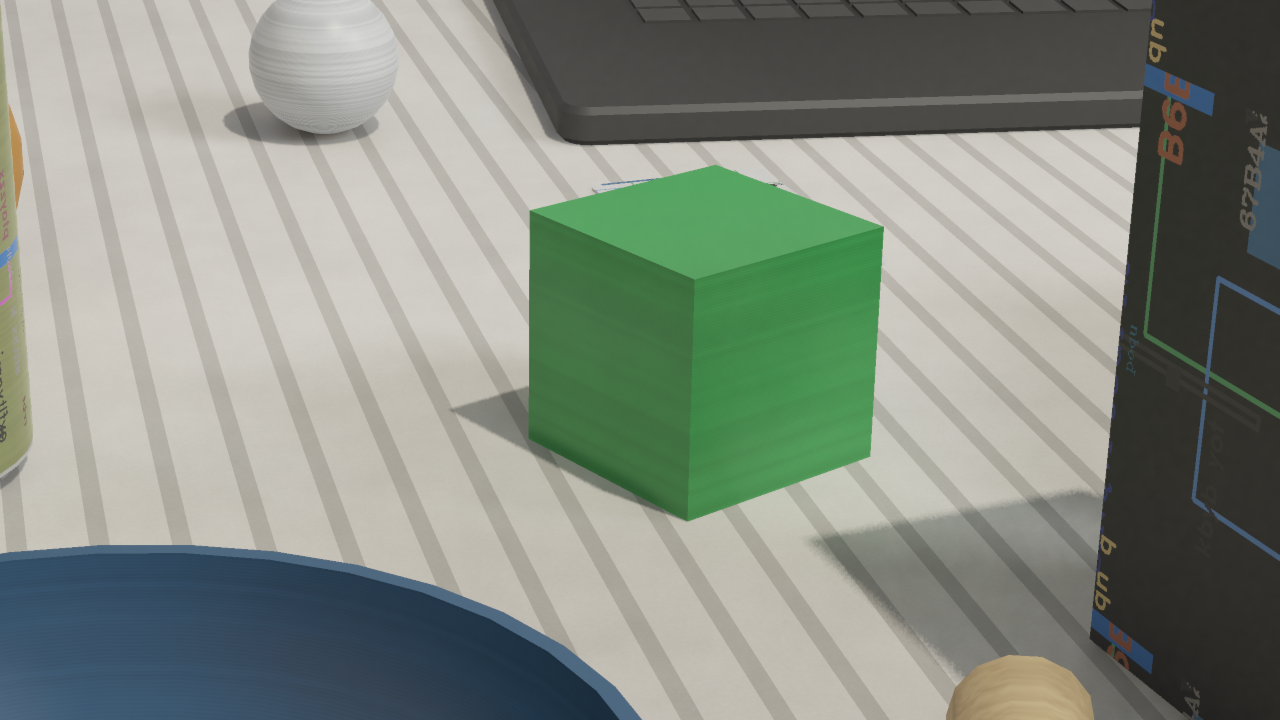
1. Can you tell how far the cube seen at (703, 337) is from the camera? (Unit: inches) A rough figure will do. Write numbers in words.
Twenty inches.
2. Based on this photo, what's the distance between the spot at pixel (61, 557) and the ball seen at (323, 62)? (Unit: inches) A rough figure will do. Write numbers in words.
Fourteen inches.
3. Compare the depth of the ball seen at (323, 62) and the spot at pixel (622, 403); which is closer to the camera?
The spot at pixel (622, 403).
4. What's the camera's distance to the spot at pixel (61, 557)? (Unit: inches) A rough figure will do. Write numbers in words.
Sixteen inches.
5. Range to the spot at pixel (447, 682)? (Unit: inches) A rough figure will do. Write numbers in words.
Fifteen inches.
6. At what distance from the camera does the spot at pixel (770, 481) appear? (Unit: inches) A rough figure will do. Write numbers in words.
Twenty-one inches.
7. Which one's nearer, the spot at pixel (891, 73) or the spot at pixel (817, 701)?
The spot at pixel (817, 701).
